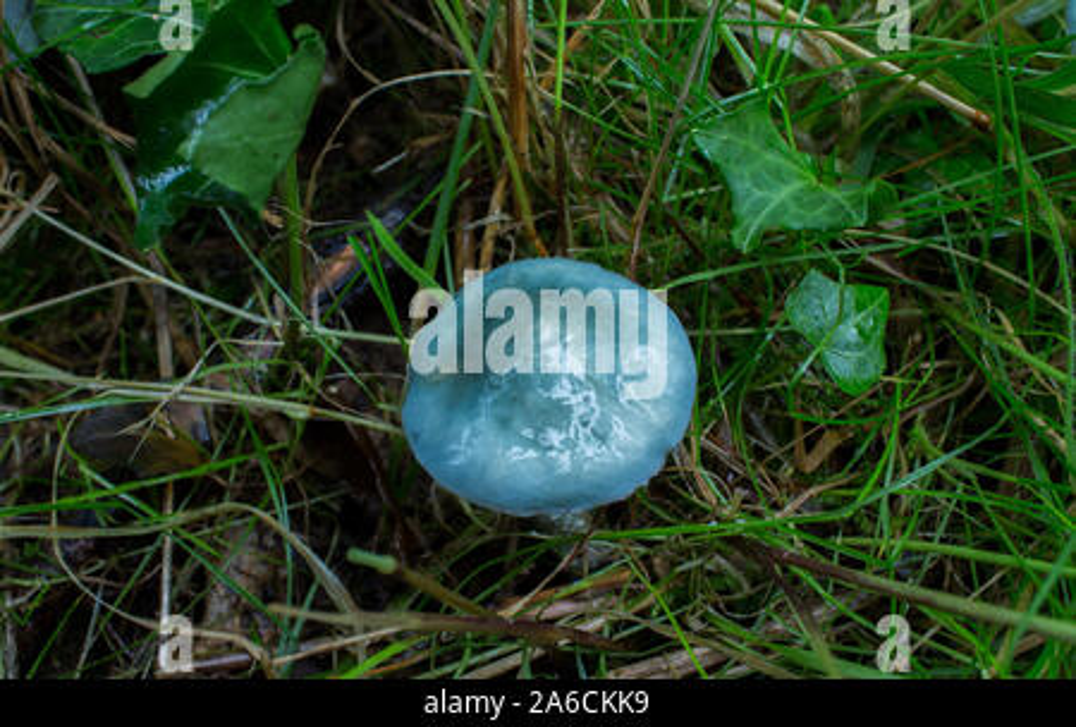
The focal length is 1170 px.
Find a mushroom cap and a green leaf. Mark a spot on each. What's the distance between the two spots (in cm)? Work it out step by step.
Mushroom cap: at (546, 400), depth ≈ 22.5 cm
Green leaf: at (775, 180), depth ≈ 24.9 cm
Gap in the image plane ≈ 6.7 cm
Depth gap = 24.9 - 22.5 = 2.4 cm
Distance = sqrt(gap in the image plane^2 + depth gap^2) = sqrt(6.7^2 + 2.4^2) = 7.1 cm
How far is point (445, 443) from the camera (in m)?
0.228
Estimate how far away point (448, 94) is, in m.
0.307
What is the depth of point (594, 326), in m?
0.231
